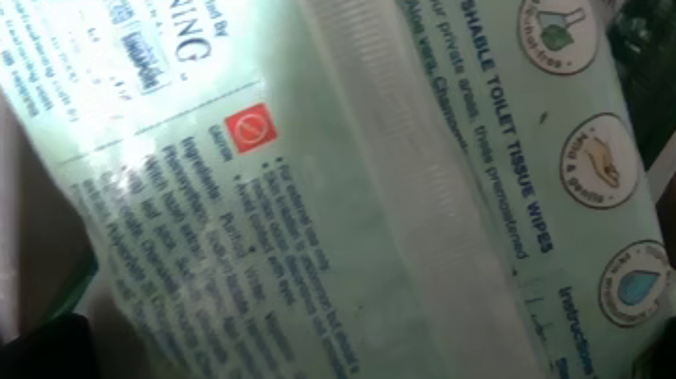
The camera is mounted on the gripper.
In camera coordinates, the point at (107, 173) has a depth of 7.4 cm.
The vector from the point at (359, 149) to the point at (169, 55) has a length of 2.4 cm.
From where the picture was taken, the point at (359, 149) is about 7.1 cm away.
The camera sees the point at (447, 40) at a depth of 7.0 cm.
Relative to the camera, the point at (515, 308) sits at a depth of 7.5 cm.
